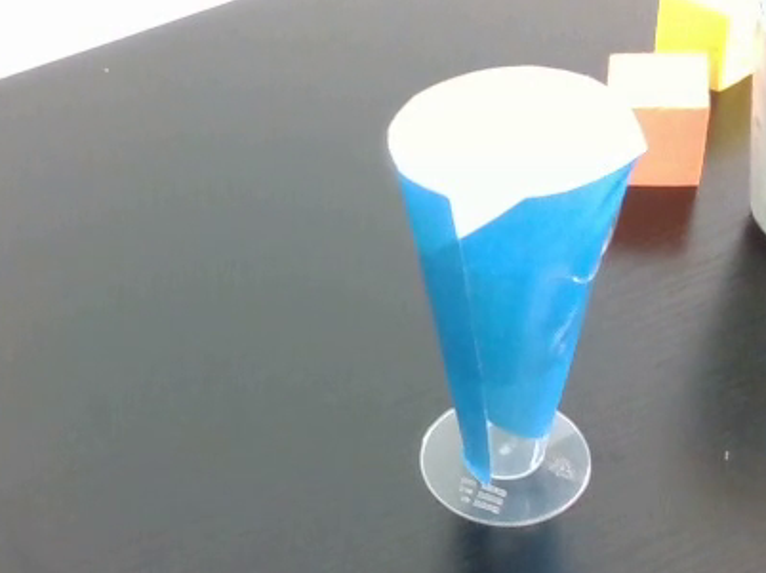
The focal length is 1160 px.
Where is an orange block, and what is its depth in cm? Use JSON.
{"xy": [665, 86], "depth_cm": 44.2}
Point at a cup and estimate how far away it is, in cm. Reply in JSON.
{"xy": [513, 157], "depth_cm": 27.9}
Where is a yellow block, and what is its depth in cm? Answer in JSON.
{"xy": [707, 4], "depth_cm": 47.2}
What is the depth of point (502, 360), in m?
0.319
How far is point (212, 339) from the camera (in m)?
0.449
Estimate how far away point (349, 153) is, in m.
0.528
